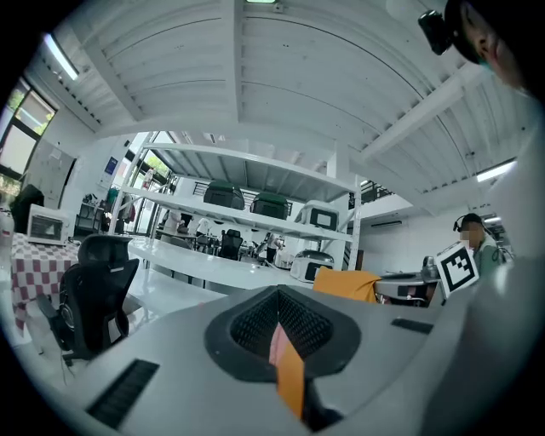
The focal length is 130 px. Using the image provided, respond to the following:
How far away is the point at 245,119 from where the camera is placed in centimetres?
141.5

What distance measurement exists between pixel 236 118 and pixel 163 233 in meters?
2.41

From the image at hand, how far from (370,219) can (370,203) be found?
0.55 metres

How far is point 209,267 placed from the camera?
0.81 m

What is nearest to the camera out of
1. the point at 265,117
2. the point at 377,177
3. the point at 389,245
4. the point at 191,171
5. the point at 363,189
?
the point at 191,171

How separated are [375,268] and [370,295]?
4.78 metres

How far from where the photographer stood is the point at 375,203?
9.967 ft

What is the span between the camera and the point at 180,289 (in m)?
0.99

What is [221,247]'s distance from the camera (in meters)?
2.68

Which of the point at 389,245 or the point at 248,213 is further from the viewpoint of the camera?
the point at 389,245

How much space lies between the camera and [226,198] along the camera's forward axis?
0.95 meters

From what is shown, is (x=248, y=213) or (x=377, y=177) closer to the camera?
(x=248, y=213)

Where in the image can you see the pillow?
[345, 283]

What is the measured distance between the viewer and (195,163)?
1.02 m

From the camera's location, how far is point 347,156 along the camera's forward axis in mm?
1483

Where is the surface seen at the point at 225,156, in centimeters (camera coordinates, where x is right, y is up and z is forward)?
(-34.1, 44.7, 82.5)

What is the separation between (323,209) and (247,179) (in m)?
0.76

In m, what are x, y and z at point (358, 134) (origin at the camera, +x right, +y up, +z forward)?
(1.124, 1.108, 1.318)
